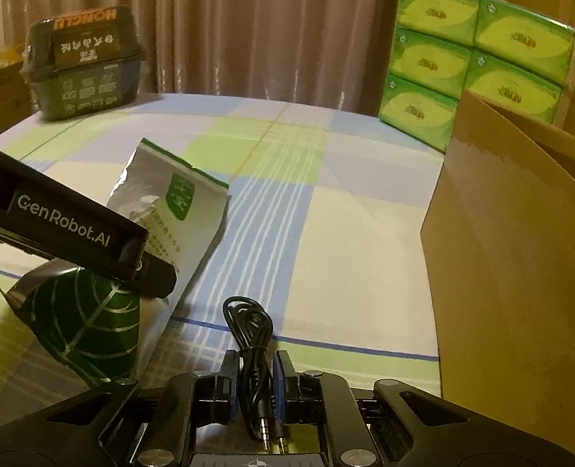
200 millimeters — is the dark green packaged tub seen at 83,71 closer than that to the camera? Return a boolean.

False

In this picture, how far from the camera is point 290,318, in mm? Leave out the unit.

197

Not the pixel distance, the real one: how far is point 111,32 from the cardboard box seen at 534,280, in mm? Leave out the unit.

564

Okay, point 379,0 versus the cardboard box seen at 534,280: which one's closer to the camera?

cardboard box seen at 534,280

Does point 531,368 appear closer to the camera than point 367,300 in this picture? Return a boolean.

True

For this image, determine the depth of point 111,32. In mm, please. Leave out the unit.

410

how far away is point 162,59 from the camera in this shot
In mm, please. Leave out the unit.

1220

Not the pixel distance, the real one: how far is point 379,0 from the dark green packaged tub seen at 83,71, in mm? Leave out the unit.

1117

